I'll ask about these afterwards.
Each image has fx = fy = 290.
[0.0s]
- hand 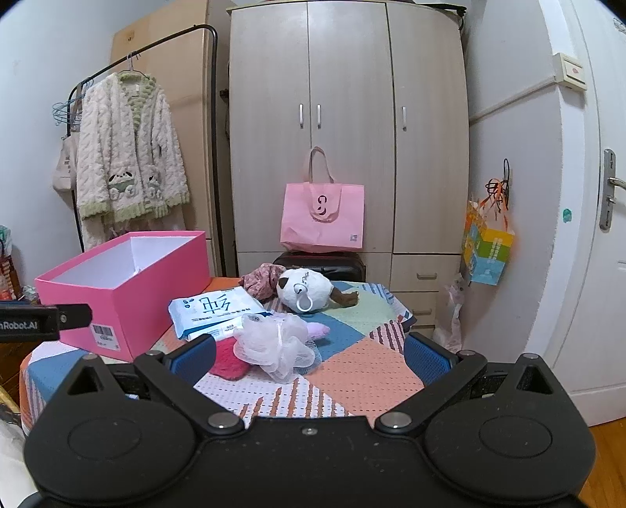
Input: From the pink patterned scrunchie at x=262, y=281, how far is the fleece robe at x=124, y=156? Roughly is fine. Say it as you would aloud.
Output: Ninety-one centimetres.
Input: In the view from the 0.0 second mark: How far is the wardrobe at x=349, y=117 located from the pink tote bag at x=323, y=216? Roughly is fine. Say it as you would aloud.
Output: Forty-four centimetres.
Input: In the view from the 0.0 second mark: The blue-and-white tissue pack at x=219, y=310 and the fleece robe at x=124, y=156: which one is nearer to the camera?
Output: The blue-and-white tissue pack.
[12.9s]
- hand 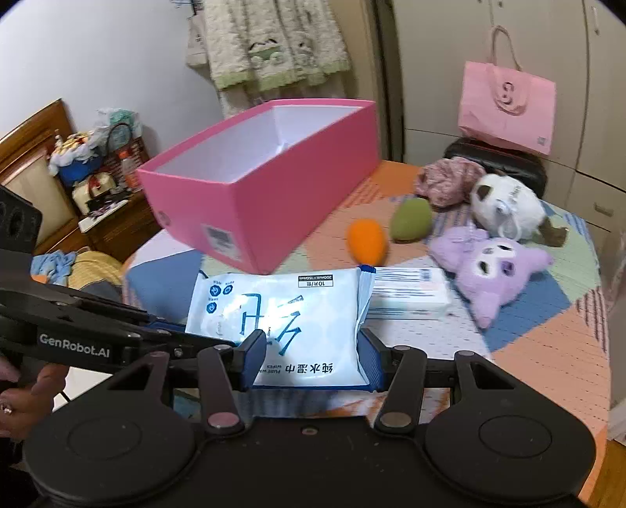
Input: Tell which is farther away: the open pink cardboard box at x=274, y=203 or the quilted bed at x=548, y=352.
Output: The open pink cardboard box.
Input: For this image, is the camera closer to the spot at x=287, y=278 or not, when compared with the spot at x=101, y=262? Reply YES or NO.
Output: YES.
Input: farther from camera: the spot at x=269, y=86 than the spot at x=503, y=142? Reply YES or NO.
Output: YES.
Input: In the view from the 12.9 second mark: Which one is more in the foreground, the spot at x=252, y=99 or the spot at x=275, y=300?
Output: The spot at x=275, y=300.
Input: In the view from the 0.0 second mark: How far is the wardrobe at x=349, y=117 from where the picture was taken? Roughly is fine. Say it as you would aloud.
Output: One hundred six centimetres.
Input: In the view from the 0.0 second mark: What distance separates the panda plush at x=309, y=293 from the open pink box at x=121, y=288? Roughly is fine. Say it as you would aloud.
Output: Twenty-seven centimetres.
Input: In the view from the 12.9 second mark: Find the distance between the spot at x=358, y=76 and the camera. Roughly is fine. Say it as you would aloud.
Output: One hundred five centimetres.
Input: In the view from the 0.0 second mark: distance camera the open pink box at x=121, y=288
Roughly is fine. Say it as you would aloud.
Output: Thirty centimetres.
